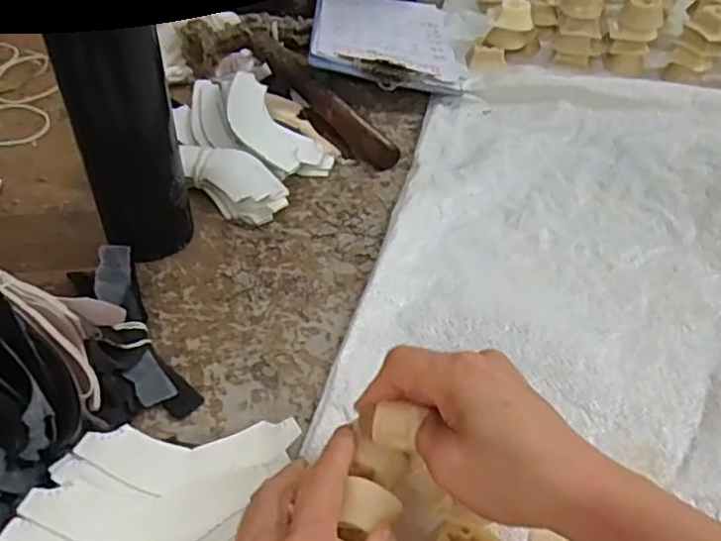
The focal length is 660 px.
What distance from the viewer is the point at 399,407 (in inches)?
12.39

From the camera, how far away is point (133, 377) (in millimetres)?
398

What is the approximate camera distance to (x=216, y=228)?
20.31 inches

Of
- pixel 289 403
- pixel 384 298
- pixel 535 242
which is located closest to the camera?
pixel 289 403

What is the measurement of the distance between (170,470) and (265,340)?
0.362ft

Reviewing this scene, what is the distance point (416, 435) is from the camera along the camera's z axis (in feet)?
1.009

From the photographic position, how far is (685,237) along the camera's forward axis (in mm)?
515

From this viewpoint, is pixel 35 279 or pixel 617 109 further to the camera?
pixel 617 109

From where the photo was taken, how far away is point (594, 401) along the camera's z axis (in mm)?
403

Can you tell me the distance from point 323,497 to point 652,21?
616 mm

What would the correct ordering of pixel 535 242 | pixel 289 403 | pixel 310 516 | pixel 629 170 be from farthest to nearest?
1. pixel 629 170
2. pixel 535 242
3. pixel 289 403
4. pixel 310 516

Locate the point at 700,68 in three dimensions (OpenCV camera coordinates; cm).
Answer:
(33.9, -20.1, 66.3)

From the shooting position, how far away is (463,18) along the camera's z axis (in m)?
0.777

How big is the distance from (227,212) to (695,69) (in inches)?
19.15

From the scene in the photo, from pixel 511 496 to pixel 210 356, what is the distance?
0.224 metres

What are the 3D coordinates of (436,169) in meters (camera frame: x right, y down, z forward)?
(0.063, -0.084, 0.552)

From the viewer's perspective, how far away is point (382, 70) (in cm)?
62.0

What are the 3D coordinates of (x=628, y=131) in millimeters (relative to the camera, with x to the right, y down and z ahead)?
(242, -126, 601)

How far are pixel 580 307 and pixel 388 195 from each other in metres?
0.179

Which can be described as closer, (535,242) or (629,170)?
(535,242)

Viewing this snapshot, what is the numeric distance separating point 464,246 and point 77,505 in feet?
1.014

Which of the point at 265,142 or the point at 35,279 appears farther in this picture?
the point at 265,142

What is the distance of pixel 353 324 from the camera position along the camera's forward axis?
439mm
